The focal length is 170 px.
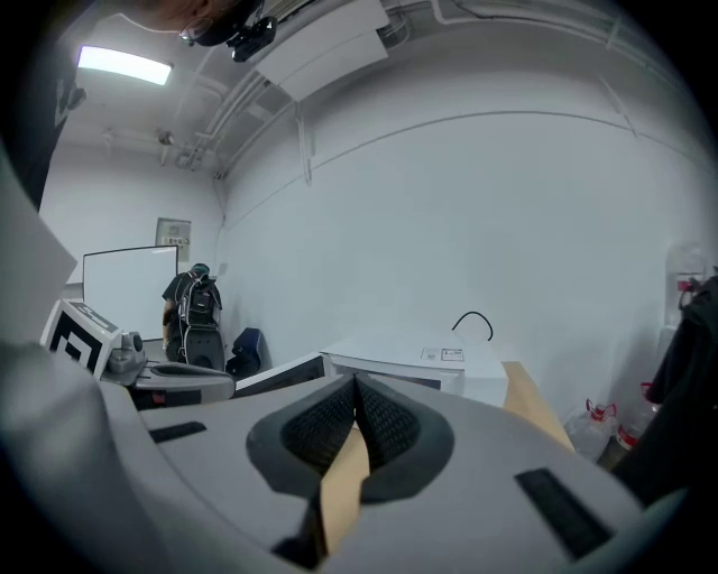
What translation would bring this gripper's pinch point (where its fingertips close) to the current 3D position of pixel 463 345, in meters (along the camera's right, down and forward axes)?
(0.268, 0.094, 0.265)

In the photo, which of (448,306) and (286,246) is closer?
(448,306)

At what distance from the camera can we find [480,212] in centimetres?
66.4

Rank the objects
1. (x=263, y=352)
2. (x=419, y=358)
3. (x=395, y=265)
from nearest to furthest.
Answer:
(x=419, y=358) < (x=395, y=265) < (x=263, y=352)

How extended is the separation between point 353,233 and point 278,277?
73.8 cm

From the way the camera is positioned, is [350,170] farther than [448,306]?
Yes

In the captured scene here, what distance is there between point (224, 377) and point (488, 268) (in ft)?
3.044

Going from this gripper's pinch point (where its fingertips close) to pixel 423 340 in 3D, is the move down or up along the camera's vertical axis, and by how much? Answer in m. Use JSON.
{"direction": "down", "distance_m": 0.093}

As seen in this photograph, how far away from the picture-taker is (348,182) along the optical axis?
0.969 meters

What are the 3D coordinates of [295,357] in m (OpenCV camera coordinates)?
(-0.512, 0.565, 1.261)

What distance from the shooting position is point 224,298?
6.031 ft

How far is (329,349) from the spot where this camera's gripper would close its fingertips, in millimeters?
358

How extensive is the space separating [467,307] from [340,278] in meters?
0.712

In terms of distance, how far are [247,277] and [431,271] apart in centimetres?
165.9

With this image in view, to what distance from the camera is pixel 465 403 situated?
6.6 centimetres

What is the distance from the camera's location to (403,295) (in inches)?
33.84

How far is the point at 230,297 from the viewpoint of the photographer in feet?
5.748

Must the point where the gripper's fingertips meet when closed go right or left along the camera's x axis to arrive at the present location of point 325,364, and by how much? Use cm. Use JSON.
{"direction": "left", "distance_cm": 8.1}

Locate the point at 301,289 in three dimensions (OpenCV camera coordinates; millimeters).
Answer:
(-418, 21, 1183)

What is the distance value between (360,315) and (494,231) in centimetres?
81.9

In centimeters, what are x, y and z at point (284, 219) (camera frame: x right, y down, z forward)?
(-60.0, -54.3, 124.0)

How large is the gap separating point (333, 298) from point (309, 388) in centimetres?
97.1

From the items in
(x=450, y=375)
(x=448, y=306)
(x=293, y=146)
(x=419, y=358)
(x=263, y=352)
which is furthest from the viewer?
(x=263, y=352)

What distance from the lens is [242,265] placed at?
1.568 m

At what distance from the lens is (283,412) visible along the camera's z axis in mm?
63

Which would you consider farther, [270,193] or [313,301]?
[270,193]

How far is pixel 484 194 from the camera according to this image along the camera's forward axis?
645 millimetres
